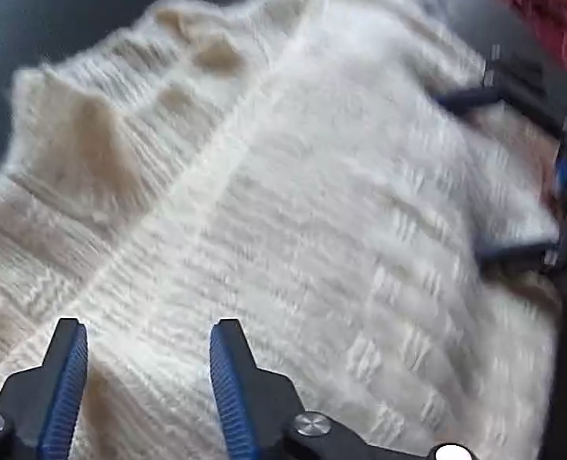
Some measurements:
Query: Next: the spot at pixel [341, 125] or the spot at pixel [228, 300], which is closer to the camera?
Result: the spot at pixel [228, 300]
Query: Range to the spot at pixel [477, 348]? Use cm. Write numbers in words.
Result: twenty centimetres
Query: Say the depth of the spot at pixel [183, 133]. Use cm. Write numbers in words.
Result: twenty centimetres
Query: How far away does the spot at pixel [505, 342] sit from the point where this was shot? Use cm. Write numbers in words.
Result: twenty-two centimetres
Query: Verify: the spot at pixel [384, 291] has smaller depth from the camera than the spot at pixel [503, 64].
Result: yes
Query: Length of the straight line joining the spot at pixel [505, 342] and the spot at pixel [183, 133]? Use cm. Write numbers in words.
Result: nineteen centimetres
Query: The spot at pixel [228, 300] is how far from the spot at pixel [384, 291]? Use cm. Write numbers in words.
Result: six centimetres
